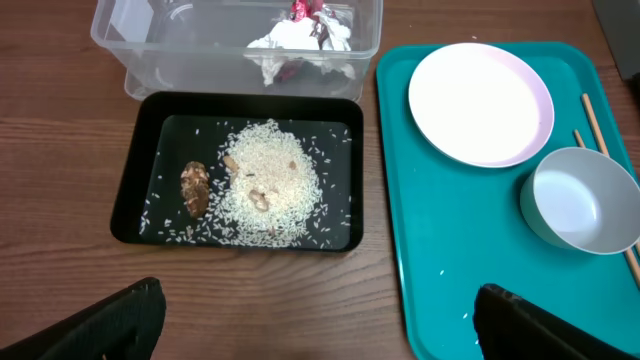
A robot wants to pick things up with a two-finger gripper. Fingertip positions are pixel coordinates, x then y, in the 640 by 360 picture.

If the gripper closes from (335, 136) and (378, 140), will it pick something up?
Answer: Yes

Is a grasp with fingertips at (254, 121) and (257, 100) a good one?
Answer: No

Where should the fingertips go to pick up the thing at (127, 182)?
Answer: [[336, 143], [378, 146]]

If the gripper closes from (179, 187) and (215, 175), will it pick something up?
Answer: Yes

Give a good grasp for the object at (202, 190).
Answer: [[177, 196], [219, 186]]

